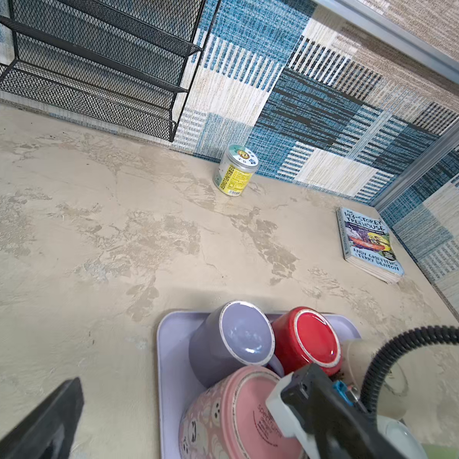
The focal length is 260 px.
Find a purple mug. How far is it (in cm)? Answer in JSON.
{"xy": [233, 341], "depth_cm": 29.5}
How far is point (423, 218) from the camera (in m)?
0.790
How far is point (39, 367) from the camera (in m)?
0.287
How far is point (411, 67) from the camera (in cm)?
61.4
